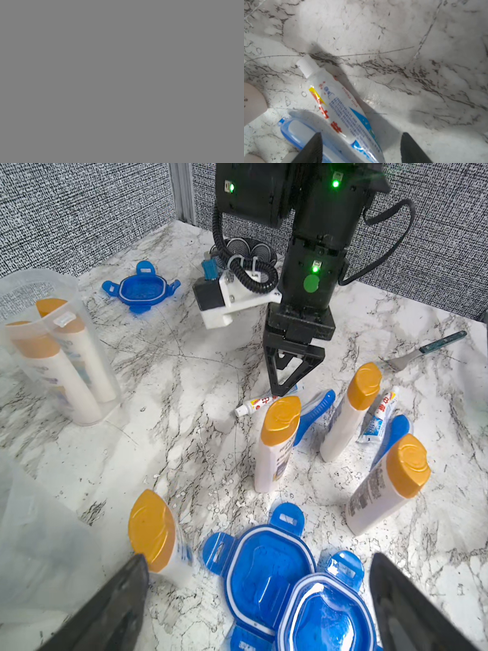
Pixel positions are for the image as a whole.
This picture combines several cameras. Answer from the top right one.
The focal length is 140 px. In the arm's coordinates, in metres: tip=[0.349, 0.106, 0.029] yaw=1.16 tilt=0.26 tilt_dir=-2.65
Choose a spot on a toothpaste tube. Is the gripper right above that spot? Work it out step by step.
Toothpaste tube: at (339, 113)
Going straight down, the gripper lands at: (364, 135)
Gap right in the image ≈ -0.019 m
Gap up in the image ≈ 0.016 m
Image right, in the arm's axes = (cos(yaw), sin(yaw)) = (cos(1.16), sin(1.16)) = (0.399, 0.917)
Image up, in the arm's axes = (-sin(yaw), cos(yaw)) = (-0.917, 0.399)
Move = gap right · image right + gap up · image up = -0.019 · (0.399, 0.917) + 0.016 · (-0.917, 0.399) = (-0.022, -0.011) m
Target = tip + move = (0.349, 0.106) + (-0.022, -0.011) = (0.327, 0.095) m
Distance to move = √((-0.022)² + (-0.011)²) = 0.025 m
Lined up (within 0.02 m)? 0.025 ≥ 0.02, so no
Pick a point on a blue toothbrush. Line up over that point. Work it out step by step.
Blue toothbrush: at (298, 131)
Going straight down, the gripper lands at: (364, 135)
Gap right in the image ≈ -0.063 m
Gap up in the image ≈ -0.015 m, ignoring height (the point only appears above the landing spot because of the viewpoint)
Image right, in the arm's axes = (cos(yaw), sin(yaw)) = (cos(1.16), sin(1.16)) = (0.399, 0.917)
Image up, in the arm's axes = (-sin(yaw), cos(yaw)) = (-0.917, 0.399)
Move = gap right · image right + gap up · image up = -0.063 · (0.399, 0.917) + (-0.015) · (-0.917, 0.399) = (-0.011, -0.064) m
Target = tip + move = (0.349, 0.106) + (-0.011, -0.064) = (0.338, 0.042) m
Distance to move = √((-0.011)² + (-0.064)²) = 0.065 m
Lined up to begin with (within 0.02 m)? 0.065 ≥ 0.02, so no
